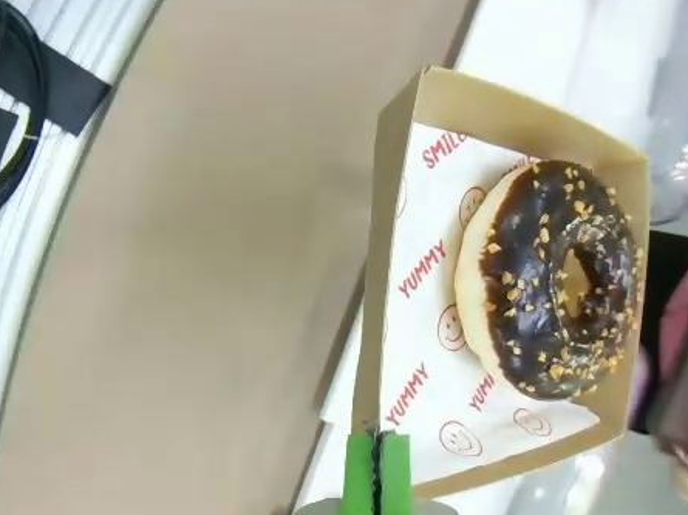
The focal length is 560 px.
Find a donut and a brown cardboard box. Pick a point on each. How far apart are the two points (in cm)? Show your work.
Donut: at (548, 259), depth ~ 17.7 cm
Brown cardboard box: at (446, 99), depth ~ 16.4 cm
Difference across the image ~ 6.0 cm
Depth difference = 17.7 - 16.4 = 1.3 cm
Straight-line distance = sqrt(difference across the image**2 + depth difference**2) = sqrt(6.0**2 + 1.3**2) = 6.1 cm
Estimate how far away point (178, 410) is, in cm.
43.9
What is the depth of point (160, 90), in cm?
38.1
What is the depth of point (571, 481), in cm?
42.1
